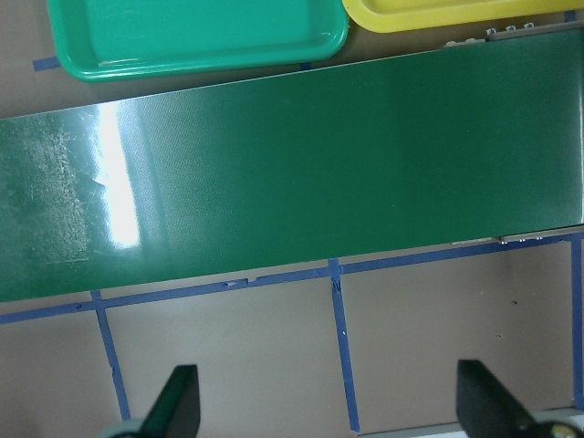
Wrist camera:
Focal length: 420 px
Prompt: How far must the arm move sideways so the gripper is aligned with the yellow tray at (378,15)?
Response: 57 mm to the right

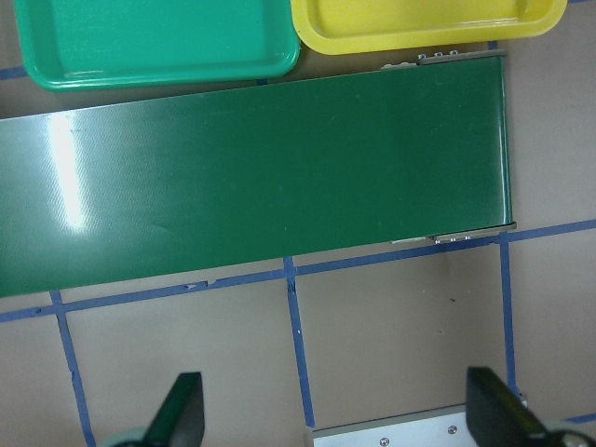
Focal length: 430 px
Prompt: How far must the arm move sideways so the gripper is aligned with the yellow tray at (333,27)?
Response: 21 mm to the right

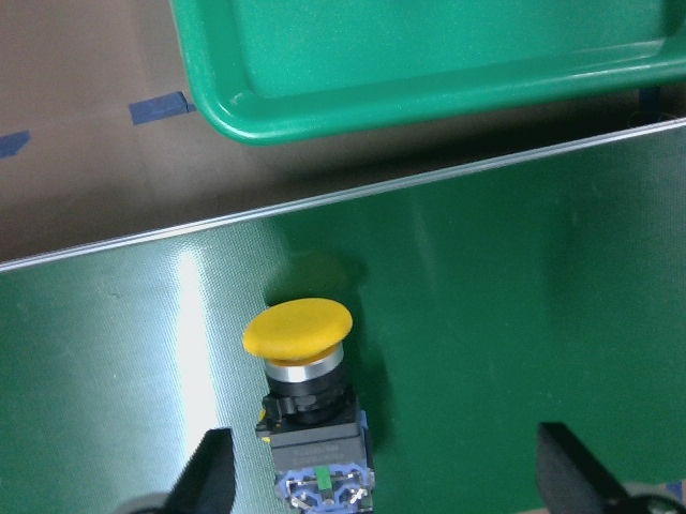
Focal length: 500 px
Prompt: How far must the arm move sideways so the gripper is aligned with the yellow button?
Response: 28 mm to the left

